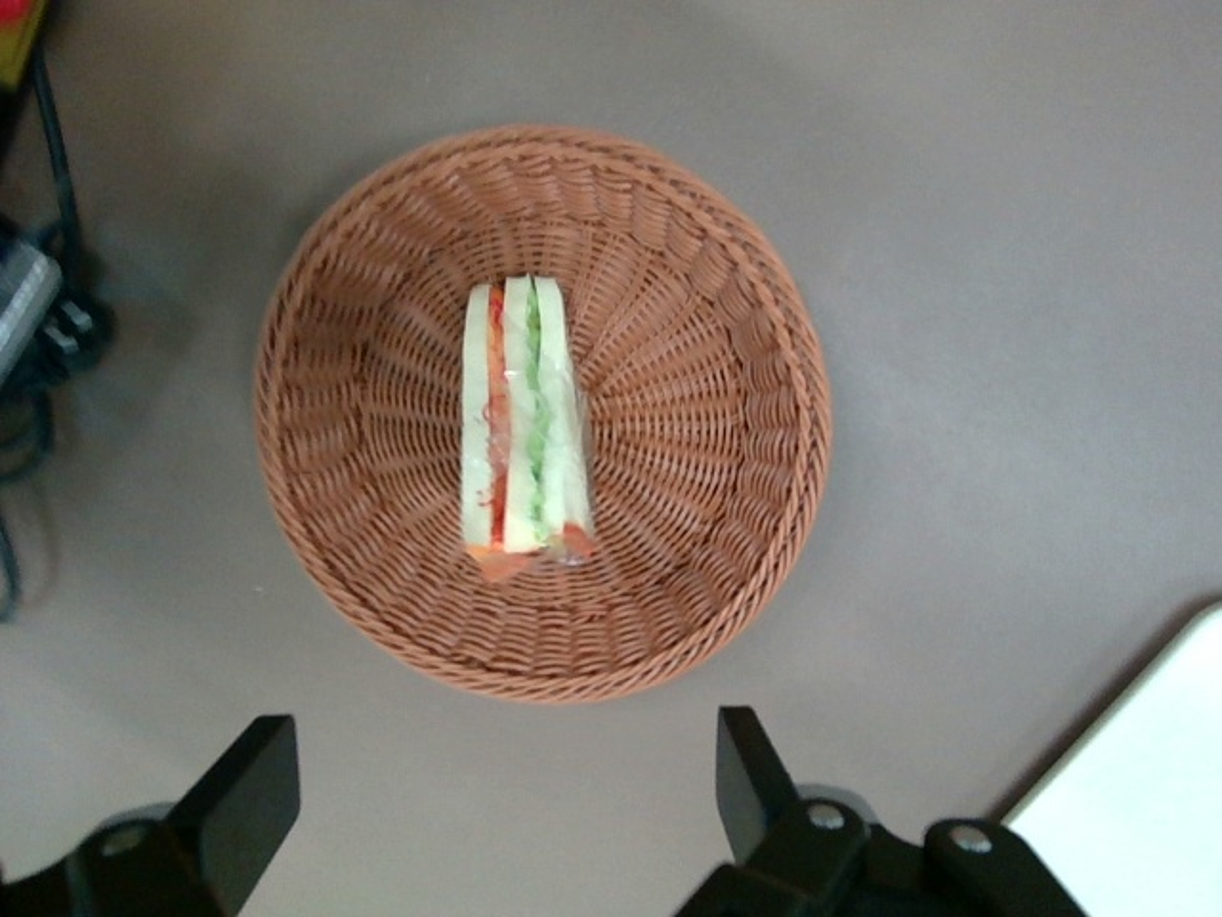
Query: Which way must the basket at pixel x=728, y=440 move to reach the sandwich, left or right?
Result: left
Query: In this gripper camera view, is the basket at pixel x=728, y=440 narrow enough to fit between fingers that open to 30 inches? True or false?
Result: True.
